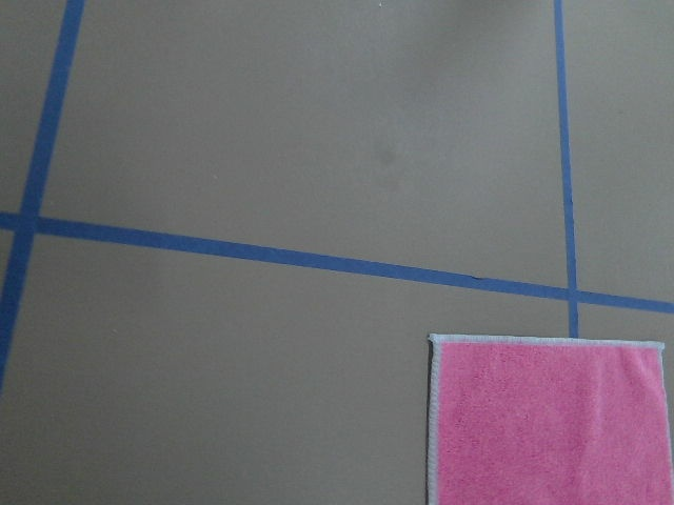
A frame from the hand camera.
### Which has more distance from the camera: pixel (76, 381) or pixel (614, 412)?
Pixel (614, 412)

### camera to pixel (243, 110) longer than camera to pixel (482, 257)?
No

### Relative to the camera, is pixel (490, 340) nearer than pixel (28, 74)?
No

### Tell me the distance from the camera to pixel (538, 139). I need it in millimetres. A rough figure will do.
Approx. 437 mm

### Work out how far pixel (490, 340) is from pixel (614, 412). I need it in millimetres. A rough figure will do.
Approx. 134 mm

